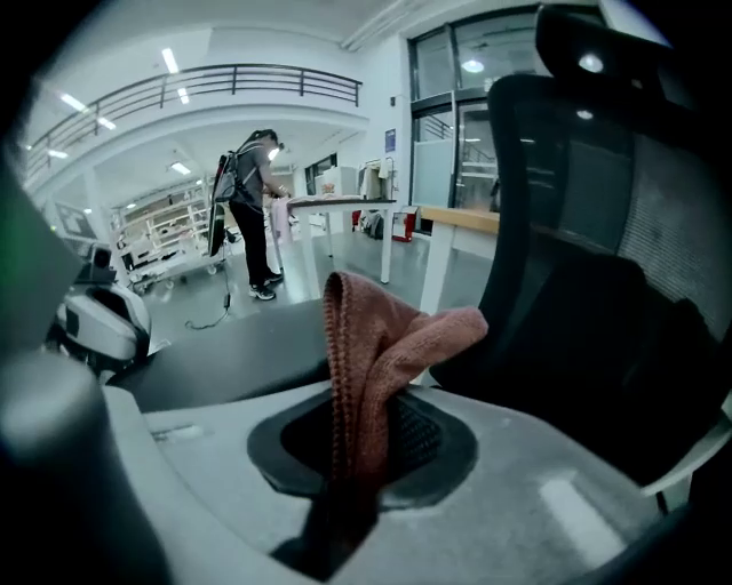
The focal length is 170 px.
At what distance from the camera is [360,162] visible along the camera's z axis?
3313mm

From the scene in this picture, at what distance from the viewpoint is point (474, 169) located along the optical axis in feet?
6.650

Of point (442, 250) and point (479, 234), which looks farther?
point (442, 250)

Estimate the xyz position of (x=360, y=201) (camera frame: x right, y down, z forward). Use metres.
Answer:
(-0.045, -0.606, 1.039)

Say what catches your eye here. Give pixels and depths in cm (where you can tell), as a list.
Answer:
- white table [342, 206]: 97.0 cm
- person [249, 206]
- reddish-brown cloth [372, 354]

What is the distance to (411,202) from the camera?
10.225 ft

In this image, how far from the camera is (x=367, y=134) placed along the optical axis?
2.848 meters

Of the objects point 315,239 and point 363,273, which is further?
point 315,239

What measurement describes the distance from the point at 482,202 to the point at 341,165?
3596mm

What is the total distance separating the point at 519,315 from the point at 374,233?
3128 mm

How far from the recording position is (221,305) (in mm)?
1305

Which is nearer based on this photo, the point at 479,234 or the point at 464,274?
the point at 479,234

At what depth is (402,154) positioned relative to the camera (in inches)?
99.48

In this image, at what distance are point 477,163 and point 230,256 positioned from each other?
4257 mm

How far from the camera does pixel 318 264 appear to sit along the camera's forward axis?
2.059 m

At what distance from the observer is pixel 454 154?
209.4 centimetres

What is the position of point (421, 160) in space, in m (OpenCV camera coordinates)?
(0.975, -2.453, 2.608)

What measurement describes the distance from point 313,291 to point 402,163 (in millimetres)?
2900
